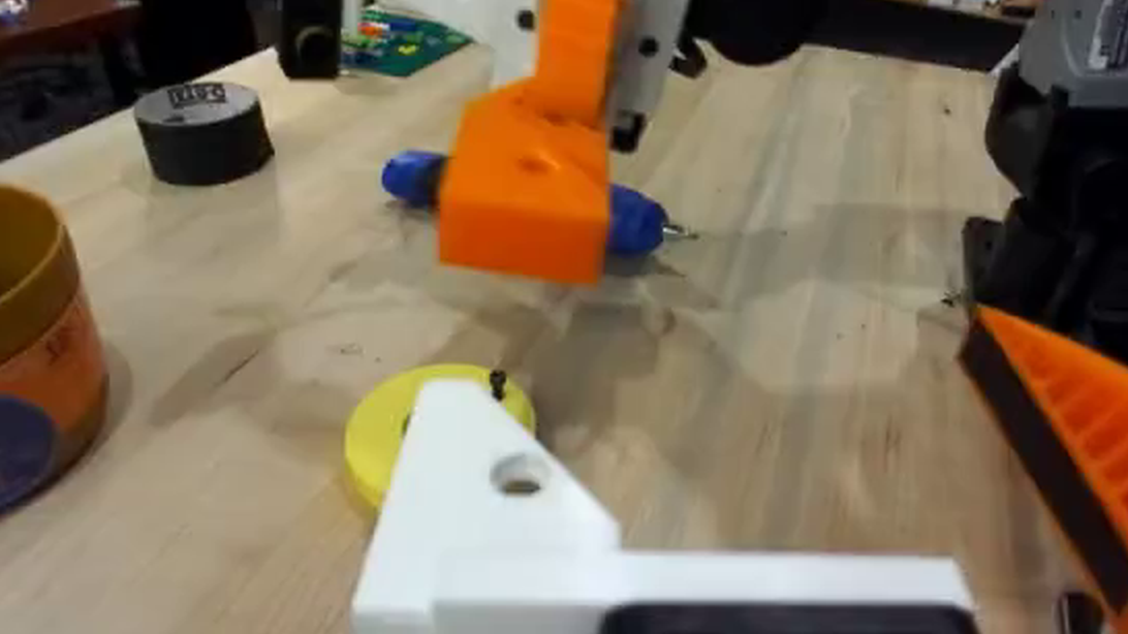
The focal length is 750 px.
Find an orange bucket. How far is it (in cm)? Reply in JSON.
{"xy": [32, 347], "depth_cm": 30.1}
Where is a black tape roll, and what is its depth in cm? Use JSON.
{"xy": [197, 118], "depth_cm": 55.4}
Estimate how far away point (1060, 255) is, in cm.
42.6
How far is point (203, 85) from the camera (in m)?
0.593
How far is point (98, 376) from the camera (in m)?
0.350
